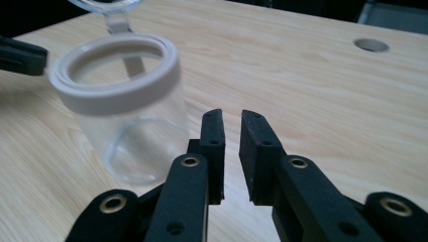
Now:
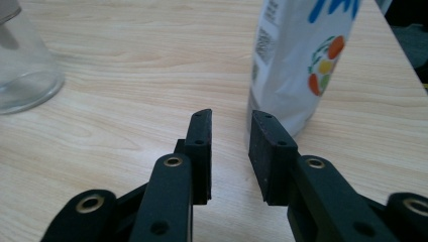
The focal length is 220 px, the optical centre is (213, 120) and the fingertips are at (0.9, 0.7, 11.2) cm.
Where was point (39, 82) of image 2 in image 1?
[167, 143]
